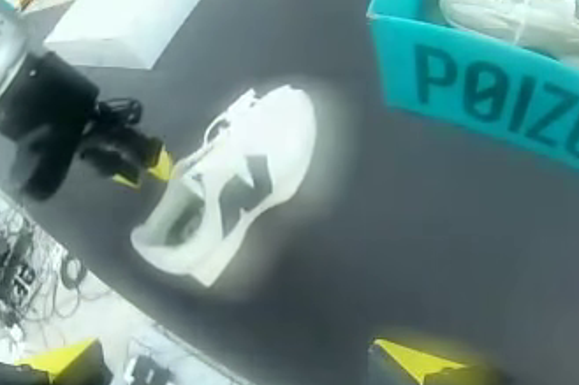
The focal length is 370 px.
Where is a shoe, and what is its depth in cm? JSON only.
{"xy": [226, 181], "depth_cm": 42.0}
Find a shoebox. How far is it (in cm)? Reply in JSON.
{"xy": [537, 122], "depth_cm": 30.2}
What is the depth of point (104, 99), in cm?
73.1
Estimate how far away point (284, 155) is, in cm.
44.6
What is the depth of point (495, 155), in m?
0.371
